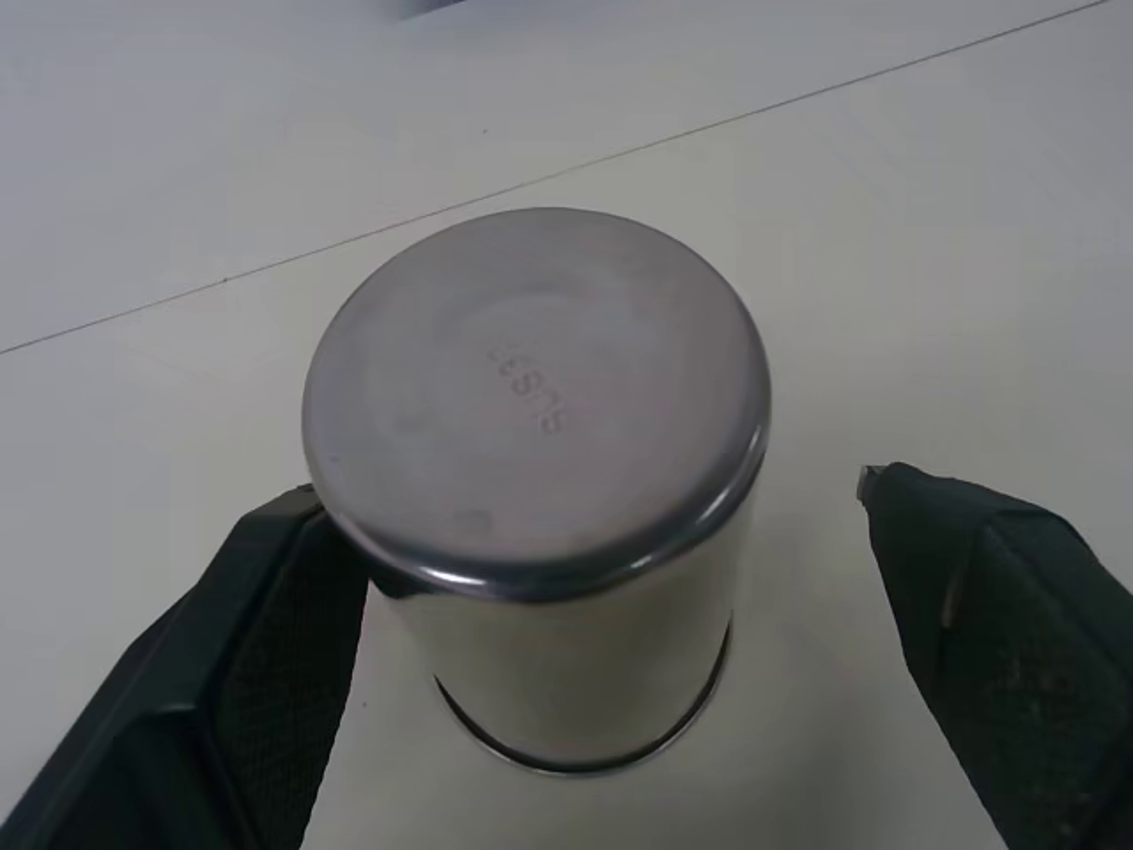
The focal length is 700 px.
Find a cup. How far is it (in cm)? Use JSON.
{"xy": [540, 480], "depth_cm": 6.4}
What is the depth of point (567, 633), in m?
0.068
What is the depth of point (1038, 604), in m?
0.061
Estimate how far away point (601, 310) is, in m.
0.073
